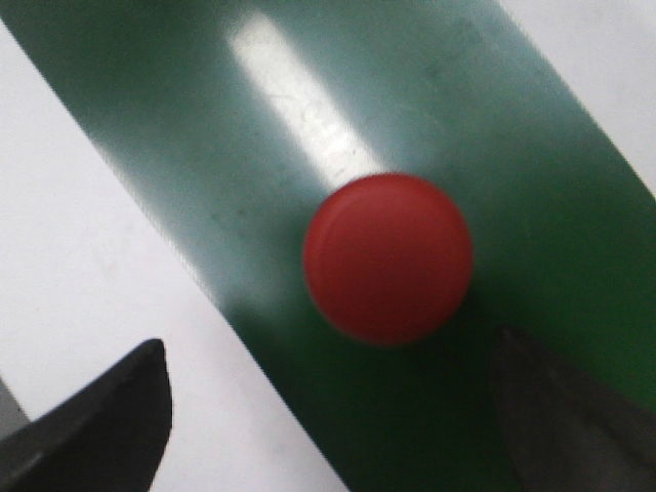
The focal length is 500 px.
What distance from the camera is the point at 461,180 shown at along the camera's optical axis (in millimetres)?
182

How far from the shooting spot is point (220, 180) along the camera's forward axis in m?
0.190

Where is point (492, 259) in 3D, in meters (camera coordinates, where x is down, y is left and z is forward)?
(0.009, -0.060, 0.182)

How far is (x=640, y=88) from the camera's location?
0.789 feet

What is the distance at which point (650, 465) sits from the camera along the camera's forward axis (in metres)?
0.063

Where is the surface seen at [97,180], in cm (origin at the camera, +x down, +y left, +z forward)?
(-2.8, 11.9, 26.7)

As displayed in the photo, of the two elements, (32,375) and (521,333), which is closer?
(521,333)

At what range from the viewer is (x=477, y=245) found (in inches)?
7.18

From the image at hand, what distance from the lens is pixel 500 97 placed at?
7.05 inches

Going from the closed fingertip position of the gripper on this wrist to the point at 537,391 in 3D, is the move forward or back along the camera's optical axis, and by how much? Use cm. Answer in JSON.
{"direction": "back", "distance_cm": 2.4}

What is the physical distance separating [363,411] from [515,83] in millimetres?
130

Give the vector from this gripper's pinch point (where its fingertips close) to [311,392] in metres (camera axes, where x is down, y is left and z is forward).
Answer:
(0.028, 0.008, 0.074)

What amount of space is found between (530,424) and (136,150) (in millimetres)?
161

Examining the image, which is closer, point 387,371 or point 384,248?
point 384,248

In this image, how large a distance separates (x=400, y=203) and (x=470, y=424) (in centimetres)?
11.1

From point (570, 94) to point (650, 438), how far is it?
0.449ft

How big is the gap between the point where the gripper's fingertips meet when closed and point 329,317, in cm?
1.3

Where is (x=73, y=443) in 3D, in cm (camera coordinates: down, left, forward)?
(3.1, 3.7, 7.5)

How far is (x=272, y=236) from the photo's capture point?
189 millimetres

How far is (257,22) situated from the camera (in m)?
0.186

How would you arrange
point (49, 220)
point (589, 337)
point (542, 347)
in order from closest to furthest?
point (542, 347), point (589, 337), point (49, 220)

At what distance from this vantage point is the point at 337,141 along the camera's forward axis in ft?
0.608

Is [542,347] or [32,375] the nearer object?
[542,347]

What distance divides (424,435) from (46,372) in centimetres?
20.6

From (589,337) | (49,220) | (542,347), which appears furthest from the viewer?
(49,220)

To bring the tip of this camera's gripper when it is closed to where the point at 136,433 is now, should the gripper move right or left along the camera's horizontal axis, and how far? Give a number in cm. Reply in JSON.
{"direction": "left", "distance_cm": 3.8}

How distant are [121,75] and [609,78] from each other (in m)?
0.218
